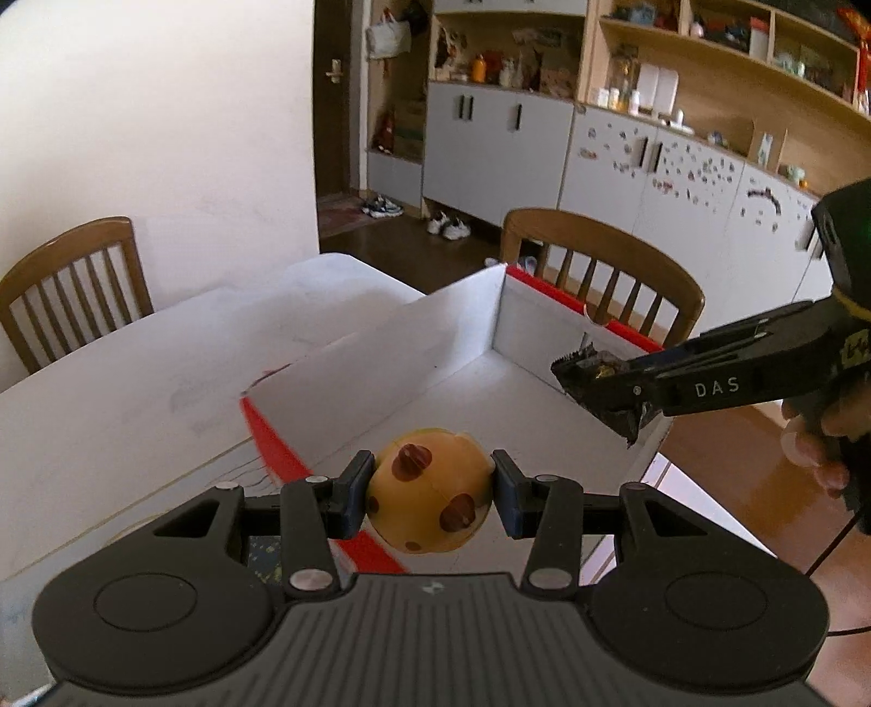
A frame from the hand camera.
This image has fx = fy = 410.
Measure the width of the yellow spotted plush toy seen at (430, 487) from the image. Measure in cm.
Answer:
3.7 centimetres
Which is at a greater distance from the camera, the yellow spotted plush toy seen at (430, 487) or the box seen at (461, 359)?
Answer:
the box
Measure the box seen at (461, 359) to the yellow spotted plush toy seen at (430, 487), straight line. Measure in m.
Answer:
0.315 metres
